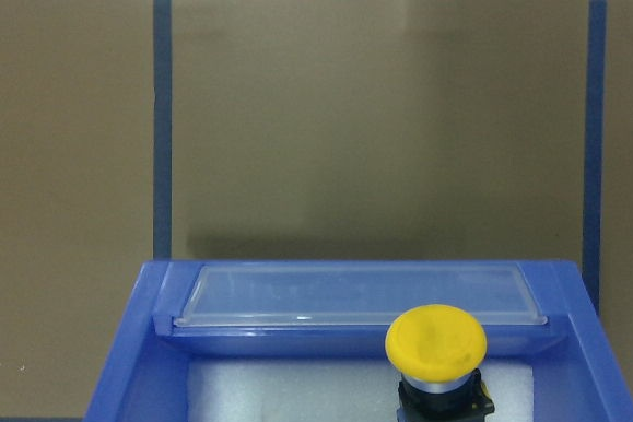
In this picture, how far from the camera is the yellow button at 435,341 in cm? 19.4 cm
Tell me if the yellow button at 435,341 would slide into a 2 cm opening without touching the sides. nope
